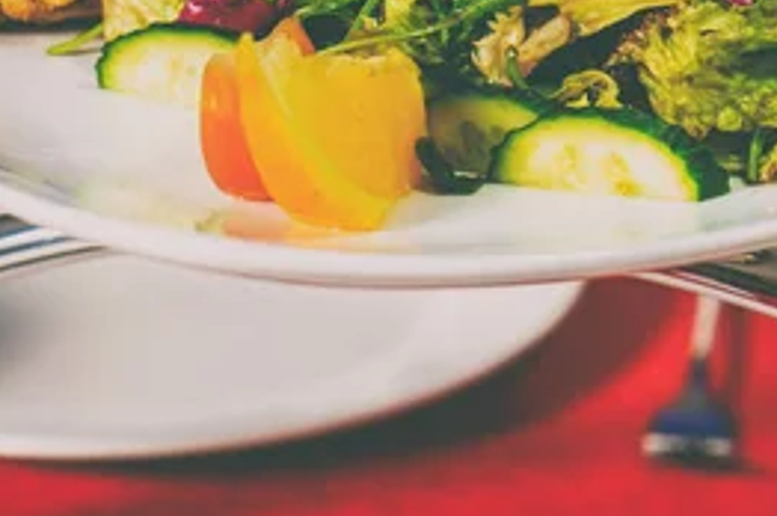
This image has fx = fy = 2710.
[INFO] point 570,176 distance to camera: 0.58 metres
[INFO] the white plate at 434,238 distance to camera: 0.55 metres
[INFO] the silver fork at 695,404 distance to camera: 0.74 metres
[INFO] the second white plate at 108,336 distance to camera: 0.76 metres
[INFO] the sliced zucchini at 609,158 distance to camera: 0.57 metres
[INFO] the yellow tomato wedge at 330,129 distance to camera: 0.56 metres
